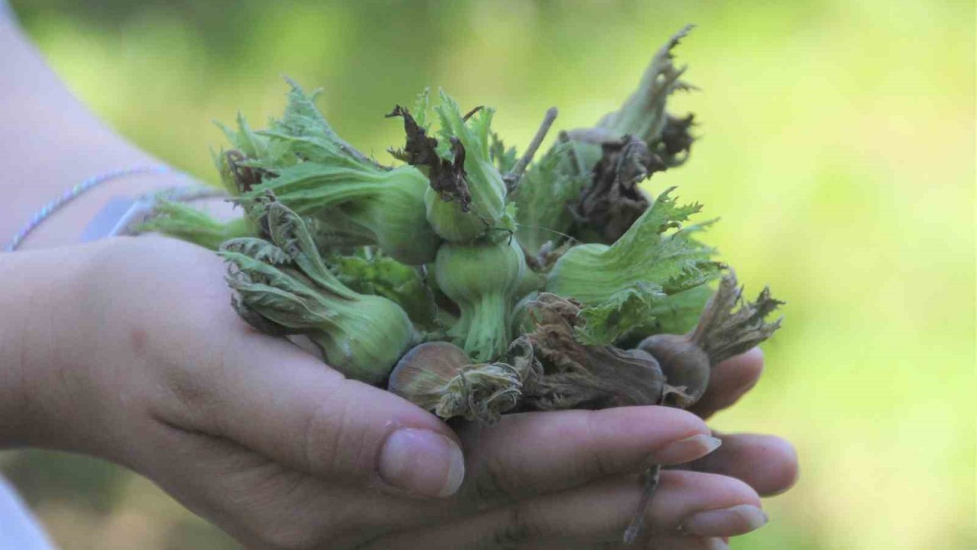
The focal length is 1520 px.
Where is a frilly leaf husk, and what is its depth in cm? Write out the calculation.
Pixel: (583, 365)
Endpoints: (526, 334), (658, 402)
Span in the image = sqrt((658 - 526)^2 + (402 - 334)^2) = 148 px
Actual span ≈ 2.9 cm
Distance = focal length * actual span / span in the image = 1520 * 2.9 / 148 = 29.8 cm
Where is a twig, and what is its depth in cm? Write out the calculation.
Pixel: (530, 150)
Endpoints: (507, 188), (555, 108)
Span in the image = sqrt((555 - 507)^2 + (188 - 108)^2) = 93 px
Actual span ≈ 1.9 cm
Distance = focal length * actual span / span in the image = 1520 * 1.9 / 93 = 31.1 cm
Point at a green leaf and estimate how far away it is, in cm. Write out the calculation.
Pixel: (638, 275)
Endpoints: (583, 305), (710, 222)
Span in the image = sqrt((710 - 583)^2 + (305 - 222)^2) = 152 px
Actual span ≈ 2.9 cm
Distance = focal length * actual span / span in the image = 1520 * 2.9 / 152 = 29.0 cm
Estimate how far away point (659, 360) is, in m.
0.313
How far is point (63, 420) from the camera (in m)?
0.345
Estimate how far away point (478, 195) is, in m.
0.294
